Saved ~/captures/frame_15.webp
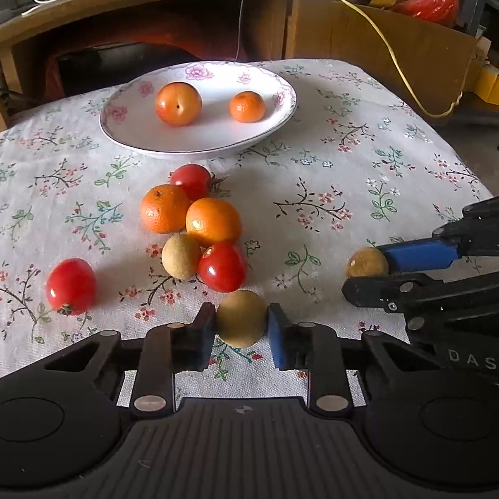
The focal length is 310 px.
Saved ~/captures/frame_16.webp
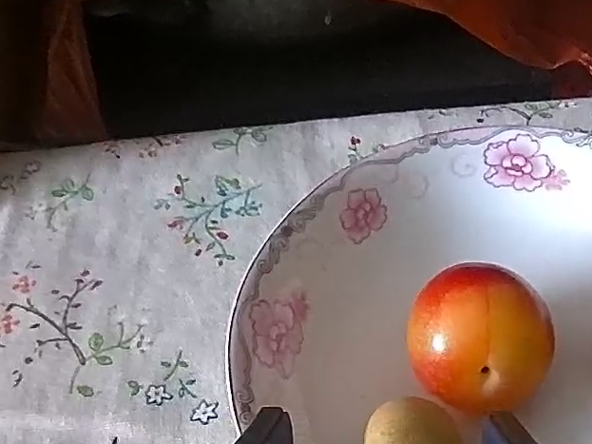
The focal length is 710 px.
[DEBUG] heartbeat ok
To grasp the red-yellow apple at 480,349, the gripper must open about 4.3 cm.
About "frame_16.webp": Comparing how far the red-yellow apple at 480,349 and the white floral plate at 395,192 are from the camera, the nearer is the red-yellow apple.
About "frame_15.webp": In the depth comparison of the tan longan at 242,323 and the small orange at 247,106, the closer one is the tan longan.
